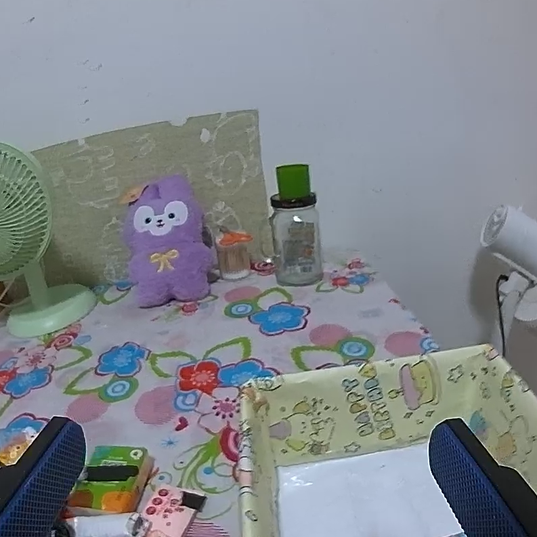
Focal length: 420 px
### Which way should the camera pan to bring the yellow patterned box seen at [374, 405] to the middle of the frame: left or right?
right

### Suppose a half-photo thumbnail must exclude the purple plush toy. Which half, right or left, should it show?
right

